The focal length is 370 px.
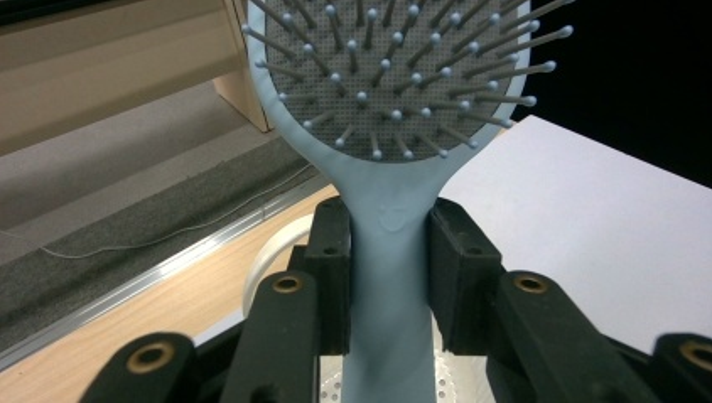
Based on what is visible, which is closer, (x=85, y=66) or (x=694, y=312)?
(x=694, y=312)

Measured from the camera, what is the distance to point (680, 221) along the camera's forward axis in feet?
1.217

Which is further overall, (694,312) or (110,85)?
(110,85)

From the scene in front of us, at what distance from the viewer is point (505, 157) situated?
1.515 ft

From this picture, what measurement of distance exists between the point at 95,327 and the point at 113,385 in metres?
0.390

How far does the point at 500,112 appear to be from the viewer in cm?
8.6

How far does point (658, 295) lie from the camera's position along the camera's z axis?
31.7cm

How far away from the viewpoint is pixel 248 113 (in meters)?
1.846

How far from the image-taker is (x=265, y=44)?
8.4 cm

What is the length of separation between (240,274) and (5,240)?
1.551m

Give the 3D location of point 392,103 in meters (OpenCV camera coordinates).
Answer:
(0.008, -0.023, 0.085)

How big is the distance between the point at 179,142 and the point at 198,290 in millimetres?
1617

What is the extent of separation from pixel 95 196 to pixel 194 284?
1479mm

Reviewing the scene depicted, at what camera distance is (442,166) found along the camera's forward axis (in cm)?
9.0

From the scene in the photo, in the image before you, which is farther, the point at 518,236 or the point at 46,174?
the point at 46,174

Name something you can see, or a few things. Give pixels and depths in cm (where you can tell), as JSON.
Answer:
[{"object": "white basket", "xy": [269, 268]}, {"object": "white counter", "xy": [589, 233], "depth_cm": 36.8}, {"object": "pale blue hairbrush", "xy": [395, 125], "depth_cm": 8.7}]

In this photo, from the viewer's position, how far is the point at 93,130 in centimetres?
190.9

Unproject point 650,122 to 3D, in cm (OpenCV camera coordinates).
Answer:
(61.8, -16.7, 76.2)
